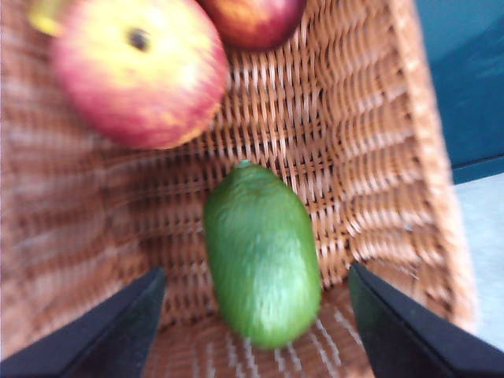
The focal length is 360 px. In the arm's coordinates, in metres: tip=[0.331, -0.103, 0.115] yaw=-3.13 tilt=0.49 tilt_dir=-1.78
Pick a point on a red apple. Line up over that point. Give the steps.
Red apple: at (138, 71)
Where the gripper would land: (252, 267)
Error right in the picture ≈ -0.046 m
Error up in the picture ≈ 0.077 m
Picture right, in the arm's axes = (cos(yaw), sin(yaw)) = (cos(-3.13), sin(-3.13)) = (-1.000, -0.012)
Picture up, in the arm's axes = (-sin(yaw), cos(yaw)) = (0.012, -1.000)
Move = error right · picture right + error up · picture up = -0.046 · (-1.000, -0.012) + 0.077 · (0.012, -1.000) = (0.047, -0.076) m
New position = tip + move = (0.331, -0.103) + (0.047, -0.076) = (0.378, -0.179) m
Distance to move = √(0.047² + (-0.076)²) = 0.089 m
Lined up before the move (within 0.02 m)? 0.089 ≥ 0.02, so no
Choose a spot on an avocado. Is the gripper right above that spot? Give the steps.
Avocado: at (262, 256)
Where the gripper would land: (252, 267)
Error right in the picture ≈ 0.004 m
Error up in the picture ≈ 0.005 m
Picture right, in the arm's axes = (cos(yaw), sin(yaw)) = (cos(-3.13), sin(-3.13)) = (-1.000, -0.012)
Picture up, in the arm's axes = (-sin(yaw), cos(yaw)) = (0.012, -1.000)
Move = error right · picture right + error up · picture up = 0.004 · (-1.000, -0.012) + 0.005 · (0.012, -1.000) = (-0.004, -0.005) m
New position = tip + move = (0.331, -0.103) + (-0.004, -0.005) = (0.327, -0.108) m
Distance to move = √((-0.004)² + (-0.005)²) = 0.006 m
Lined up (within 0.02 m)? 0.006 < 0.02, so yes
